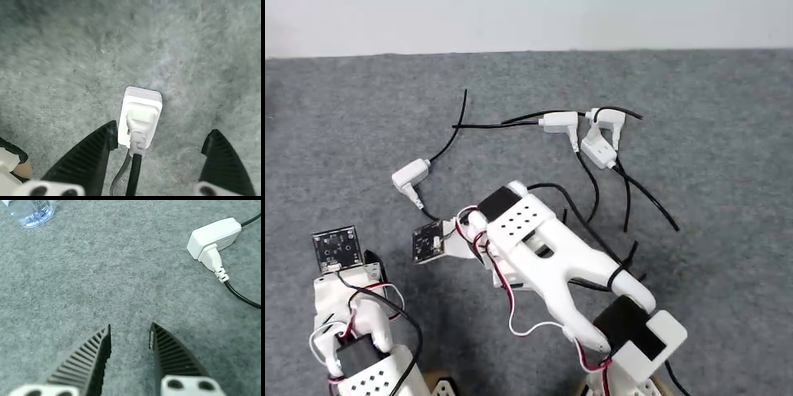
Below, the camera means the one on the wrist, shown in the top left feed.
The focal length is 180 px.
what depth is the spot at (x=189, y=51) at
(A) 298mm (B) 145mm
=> B
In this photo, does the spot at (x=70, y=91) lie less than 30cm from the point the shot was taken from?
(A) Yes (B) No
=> A
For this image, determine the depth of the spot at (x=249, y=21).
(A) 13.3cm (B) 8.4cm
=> A
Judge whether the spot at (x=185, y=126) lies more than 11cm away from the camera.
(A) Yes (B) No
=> A
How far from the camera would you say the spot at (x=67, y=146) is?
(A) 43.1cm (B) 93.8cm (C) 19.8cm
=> C
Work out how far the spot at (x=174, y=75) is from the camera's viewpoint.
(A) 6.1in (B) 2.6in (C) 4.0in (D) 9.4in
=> A
